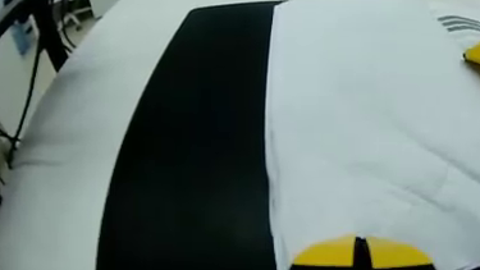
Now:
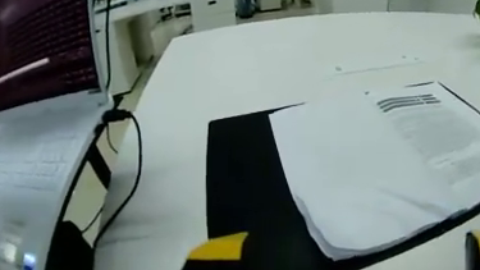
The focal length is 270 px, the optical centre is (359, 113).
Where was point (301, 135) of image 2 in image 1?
[314, 35]
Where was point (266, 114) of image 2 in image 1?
[272, 5]
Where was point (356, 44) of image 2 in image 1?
out of view
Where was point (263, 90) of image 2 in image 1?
out of view
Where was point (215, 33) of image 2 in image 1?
out of view
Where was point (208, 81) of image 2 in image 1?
out of view
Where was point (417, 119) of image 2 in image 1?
out of view
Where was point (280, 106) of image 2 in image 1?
out of view
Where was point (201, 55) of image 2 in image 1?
out of view
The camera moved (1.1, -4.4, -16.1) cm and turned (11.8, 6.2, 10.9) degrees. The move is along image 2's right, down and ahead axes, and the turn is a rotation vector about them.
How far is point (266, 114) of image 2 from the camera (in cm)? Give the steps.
Same point in image 1: (272, 5)
Lens distortion: too large to triangulate
Estimated depth ≈ 45.8 cm
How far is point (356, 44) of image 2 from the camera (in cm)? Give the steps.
Same point in image 1: out of view, so can't triangulate
Estimated depth ≈ 80.9 cm
